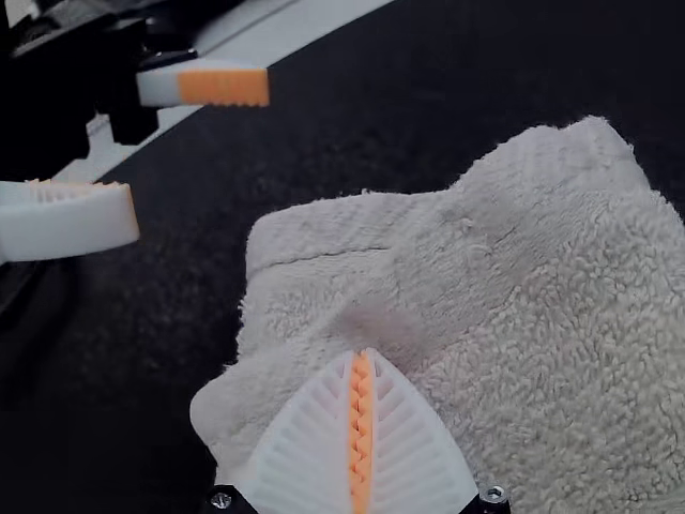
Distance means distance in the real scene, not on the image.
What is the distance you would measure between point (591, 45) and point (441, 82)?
73mm

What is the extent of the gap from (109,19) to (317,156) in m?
0.113

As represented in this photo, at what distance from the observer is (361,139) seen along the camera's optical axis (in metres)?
0.248

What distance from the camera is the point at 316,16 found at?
0.461 meters

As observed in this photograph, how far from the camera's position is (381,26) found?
332 millimetres

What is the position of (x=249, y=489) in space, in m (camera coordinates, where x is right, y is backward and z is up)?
(-0.018, -0.100, -0.041)

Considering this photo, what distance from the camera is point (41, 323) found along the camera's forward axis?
0.289 m

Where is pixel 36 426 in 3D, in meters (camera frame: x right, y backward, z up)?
(-0.144, -0.225, -0.073)

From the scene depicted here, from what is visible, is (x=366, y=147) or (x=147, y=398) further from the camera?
(x=366, y=147)

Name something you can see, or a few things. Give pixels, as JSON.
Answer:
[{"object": "towel", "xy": [557, 300]}]

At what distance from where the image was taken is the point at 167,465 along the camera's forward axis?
0.568ft

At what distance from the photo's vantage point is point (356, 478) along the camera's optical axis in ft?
0.346

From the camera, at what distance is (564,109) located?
0.654 feet

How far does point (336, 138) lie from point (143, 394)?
0.138m

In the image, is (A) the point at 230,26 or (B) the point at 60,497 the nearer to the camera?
(B) the point at 60,497

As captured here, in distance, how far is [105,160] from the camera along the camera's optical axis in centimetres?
41.2

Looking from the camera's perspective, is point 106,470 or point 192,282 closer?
point 106,470

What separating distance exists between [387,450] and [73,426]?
0.162 metres
